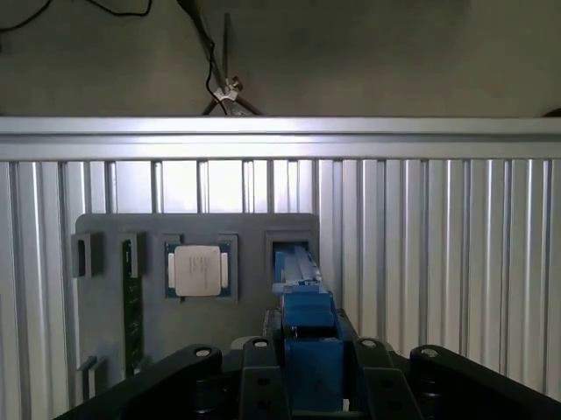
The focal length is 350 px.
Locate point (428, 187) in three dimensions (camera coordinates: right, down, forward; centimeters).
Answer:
(13.7, -2.4, 31.8)

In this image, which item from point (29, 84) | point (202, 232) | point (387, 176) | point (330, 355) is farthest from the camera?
point (29, 84)

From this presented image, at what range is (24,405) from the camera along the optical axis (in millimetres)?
300

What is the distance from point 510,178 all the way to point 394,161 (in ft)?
0.375

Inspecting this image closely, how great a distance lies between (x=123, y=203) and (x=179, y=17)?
1.040m

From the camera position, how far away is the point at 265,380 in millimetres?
84

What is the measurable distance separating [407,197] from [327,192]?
74 millimetres

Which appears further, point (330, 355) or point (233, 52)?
point (233, 52)

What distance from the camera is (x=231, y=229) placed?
0.975ft

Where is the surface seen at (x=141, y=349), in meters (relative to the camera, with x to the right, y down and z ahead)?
(-0.118, 0.116, 0.292)

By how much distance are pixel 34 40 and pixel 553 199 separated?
1386mm

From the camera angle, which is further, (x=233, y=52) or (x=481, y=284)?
(x=233, y=52)

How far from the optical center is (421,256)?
0.318 metres

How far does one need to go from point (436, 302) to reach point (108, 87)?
1150mm

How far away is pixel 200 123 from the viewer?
29.9 centimetres

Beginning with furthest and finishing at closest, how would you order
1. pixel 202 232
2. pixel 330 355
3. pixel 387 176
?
pixel 387 176
pixel 202 232
pixel 330 355

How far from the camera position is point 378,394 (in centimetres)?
7.8

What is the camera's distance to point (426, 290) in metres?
0.319

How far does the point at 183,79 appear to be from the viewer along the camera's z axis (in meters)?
1.108

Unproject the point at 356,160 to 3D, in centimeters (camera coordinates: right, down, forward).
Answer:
(6.9, -4.8, 31.2)

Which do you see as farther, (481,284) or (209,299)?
(481,284)

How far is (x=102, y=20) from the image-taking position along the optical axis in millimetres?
1089

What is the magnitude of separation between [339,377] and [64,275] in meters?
0.277
